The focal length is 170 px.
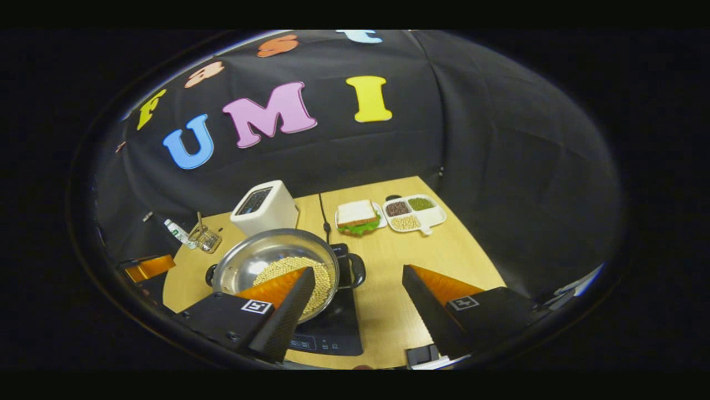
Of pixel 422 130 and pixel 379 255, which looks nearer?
pixel 379 255

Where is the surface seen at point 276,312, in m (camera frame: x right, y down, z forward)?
(-0.044, 0.062, 0.068)

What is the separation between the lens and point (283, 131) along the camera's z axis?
0.489m

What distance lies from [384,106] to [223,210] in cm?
92.9

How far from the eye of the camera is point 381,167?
0.650 m

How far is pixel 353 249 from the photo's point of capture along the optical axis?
0.370 m

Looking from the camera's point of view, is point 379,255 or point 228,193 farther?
point 228,193

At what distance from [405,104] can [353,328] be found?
0.740m

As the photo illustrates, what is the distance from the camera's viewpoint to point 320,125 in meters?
0.502

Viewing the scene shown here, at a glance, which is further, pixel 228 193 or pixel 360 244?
pixel 228 193

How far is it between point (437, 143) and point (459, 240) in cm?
50.3

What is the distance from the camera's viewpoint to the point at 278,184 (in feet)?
1.455

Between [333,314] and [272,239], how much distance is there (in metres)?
0.198

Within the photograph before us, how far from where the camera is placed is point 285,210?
1.486 ft

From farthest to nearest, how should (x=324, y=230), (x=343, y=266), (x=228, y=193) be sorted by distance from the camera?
(x=228, y=193), (x=324, y=230), (x=343, y=266)

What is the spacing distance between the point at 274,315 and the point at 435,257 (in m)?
0.319

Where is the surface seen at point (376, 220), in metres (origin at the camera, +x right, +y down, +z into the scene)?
(0.049, 0.018, 0.394)

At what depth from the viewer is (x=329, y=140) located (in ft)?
1.800

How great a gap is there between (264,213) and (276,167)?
0.329 meters

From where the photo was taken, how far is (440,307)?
0.070 meters

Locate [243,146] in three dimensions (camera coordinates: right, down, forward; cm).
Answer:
(-44.5, -29.9, 49.2)

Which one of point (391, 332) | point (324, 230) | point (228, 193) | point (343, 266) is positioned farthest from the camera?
point (228, 193)

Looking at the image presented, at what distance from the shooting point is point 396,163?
0.644m
